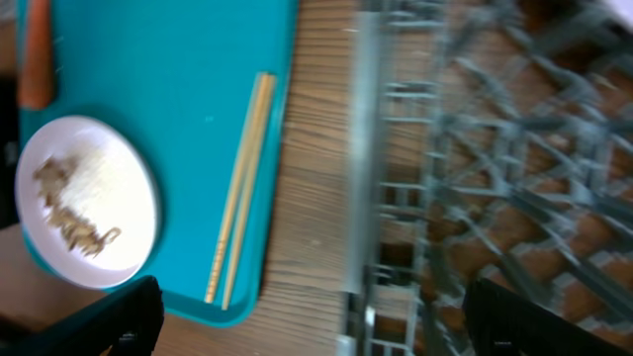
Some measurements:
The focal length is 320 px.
- Q: how far are the fingertips from the white bowl near (71, 133)?
- 36.9 centimetres
- In the direction the gripper is pointing, how far off is the teal plastic serving tray near (161, 59)?
- 25.9 centimetres
- In which direction and by how much should the end effector translate sideways to align with the teal plastic serving tray near (161, 59)?
- 15.1 centimetres to the left
- Should the gripper go up or down in the onboard camera view so it's aimed squarely at the teal plastic serving tray near (161, 59)?
- Up
